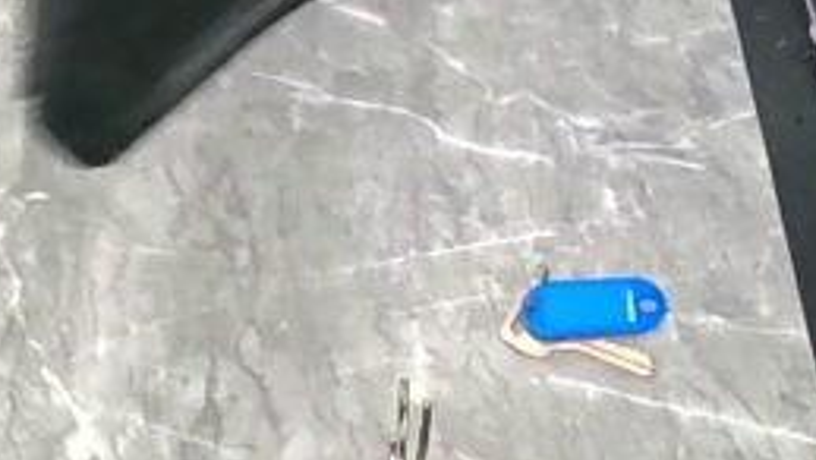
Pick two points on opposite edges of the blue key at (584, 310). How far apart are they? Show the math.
Actual size ≈ 4.8 cm
Edge pixels: (524, 310), (666, 310)
Size in pixels = 666 − 524 = 142 px
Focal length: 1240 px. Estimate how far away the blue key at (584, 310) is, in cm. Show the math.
Depth = focal length × actual size / size in pixels = 1240 × 4.8 / 142 = 41.9 cm
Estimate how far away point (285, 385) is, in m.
0.422
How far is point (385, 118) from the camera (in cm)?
47.9
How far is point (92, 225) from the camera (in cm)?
47.1
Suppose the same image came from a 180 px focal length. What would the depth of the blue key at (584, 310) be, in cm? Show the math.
Depth = focal length × actual size / size in pixels = 180 × 4.8 / 142 = 6.1 cm
